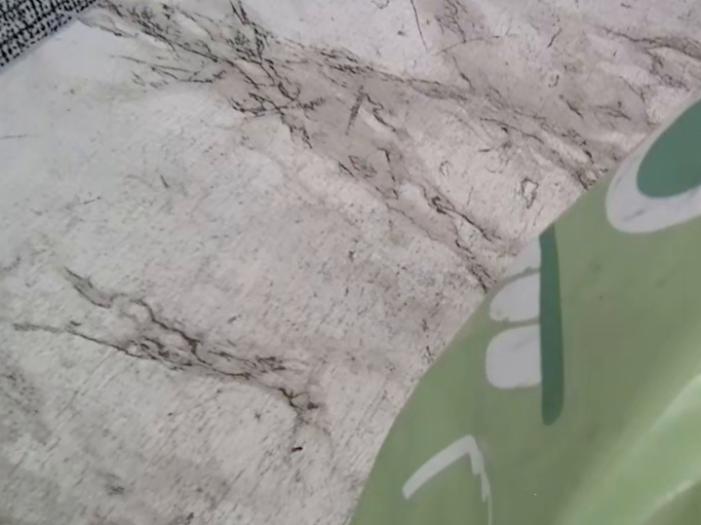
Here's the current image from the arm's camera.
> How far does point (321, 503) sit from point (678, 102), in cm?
25.6 cm.
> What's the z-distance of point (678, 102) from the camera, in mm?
319 mm.
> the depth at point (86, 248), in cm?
26.3 cm.
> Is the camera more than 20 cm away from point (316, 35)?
Yes.
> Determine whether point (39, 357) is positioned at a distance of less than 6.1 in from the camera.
No.
